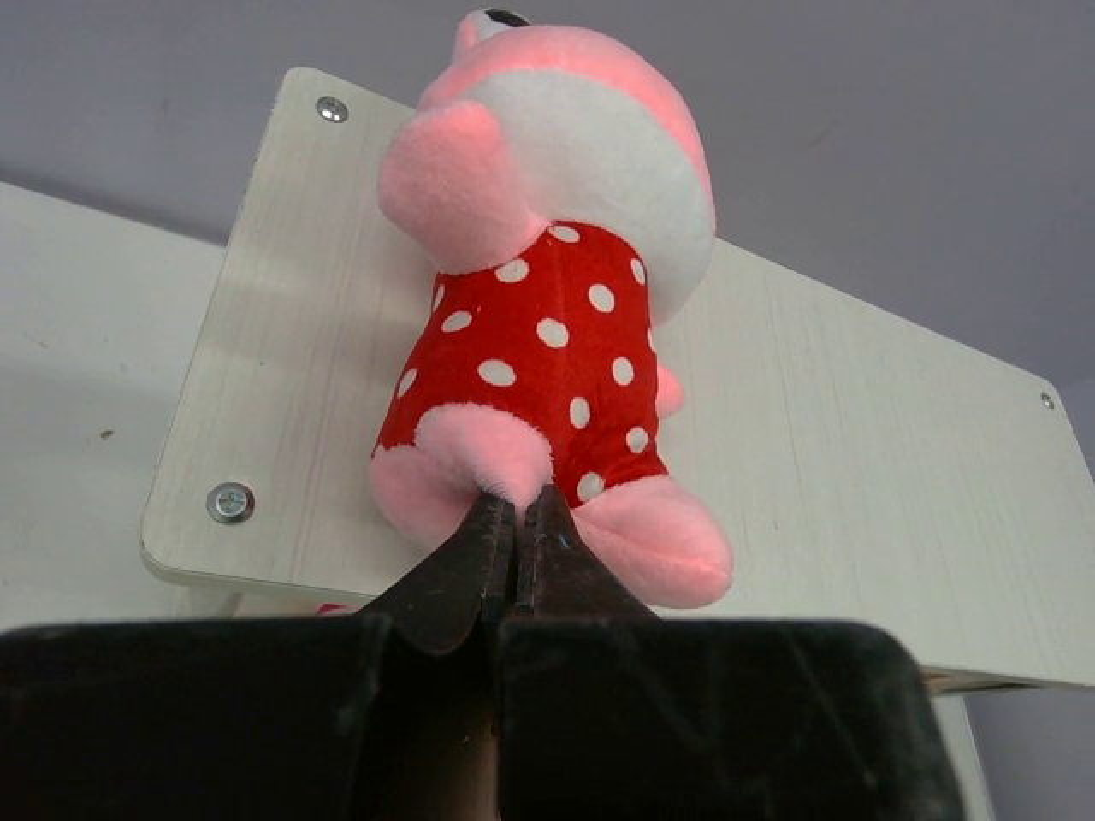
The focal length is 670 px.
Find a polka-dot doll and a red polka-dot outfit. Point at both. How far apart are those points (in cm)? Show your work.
Polka-dot doll: pixel (544, 171), depth ≈ 17.4 cm
Red polka-dot outfit: pixel (538, 337), depth ≈ 16.0 cm
Gap across the image ≈ 4.5 cm
Depth gap = 17.4 − 16.0 = 1.4 cm
Total distance = √(gap across the image² + depth gap²) = √(4.5² + 1.4²) = 4.7 cm
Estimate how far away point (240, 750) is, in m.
0.03
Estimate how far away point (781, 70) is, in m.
0.45
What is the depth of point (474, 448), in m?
0.14
